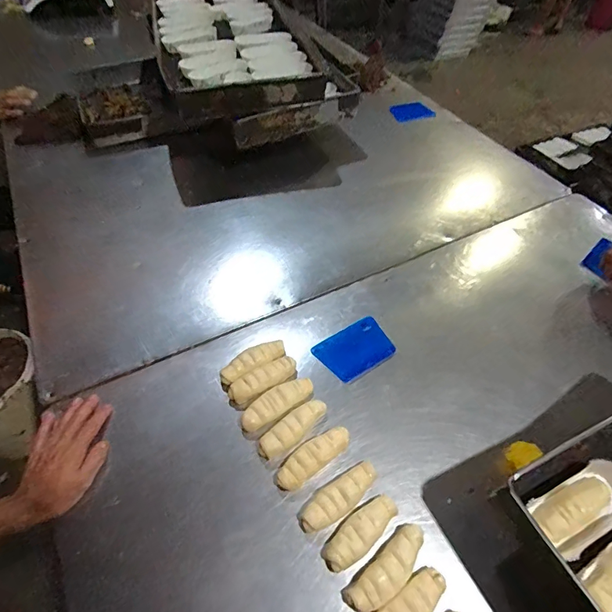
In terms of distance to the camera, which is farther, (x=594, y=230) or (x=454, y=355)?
(x=594, y=230)

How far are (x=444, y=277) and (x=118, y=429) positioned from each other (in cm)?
65.6

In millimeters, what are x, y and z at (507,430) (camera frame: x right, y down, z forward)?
(318, 196, 620)

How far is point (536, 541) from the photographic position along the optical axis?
19.88 inches

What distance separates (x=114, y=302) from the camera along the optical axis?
2.643ft

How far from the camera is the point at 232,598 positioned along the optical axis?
474mm

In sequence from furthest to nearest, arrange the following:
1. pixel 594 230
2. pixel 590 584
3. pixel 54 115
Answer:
1. pixel 54 115
2. pixel 594 230
3. pixel 590 584

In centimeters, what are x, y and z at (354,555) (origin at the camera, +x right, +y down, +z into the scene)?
(5.9, 30.6, 48.2)

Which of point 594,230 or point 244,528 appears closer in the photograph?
point 244,528

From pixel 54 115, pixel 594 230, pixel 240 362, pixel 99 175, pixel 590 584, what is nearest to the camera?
pixel 590 584

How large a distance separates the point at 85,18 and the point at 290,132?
184.8 centimetres

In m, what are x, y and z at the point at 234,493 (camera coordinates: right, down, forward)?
(-0.099, 0.261, 0.547)

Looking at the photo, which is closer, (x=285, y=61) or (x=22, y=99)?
(x=285, y=61)

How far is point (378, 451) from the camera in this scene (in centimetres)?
58.5

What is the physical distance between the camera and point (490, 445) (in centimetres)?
59.9

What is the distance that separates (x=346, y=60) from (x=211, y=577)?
4.825 feet

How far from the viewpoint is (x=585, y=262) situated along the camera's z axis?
0.845 meters

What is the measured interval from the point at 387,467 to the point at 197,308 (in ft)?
1.431

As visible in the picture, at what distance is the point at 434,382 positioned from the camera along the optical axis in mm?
669

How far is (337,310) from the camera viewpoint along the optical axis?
743 millimetres

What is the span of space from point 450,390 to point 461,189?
596mm

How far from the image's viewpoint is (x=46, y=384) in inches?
25.57

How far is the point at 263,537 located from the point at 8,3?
269.5cm
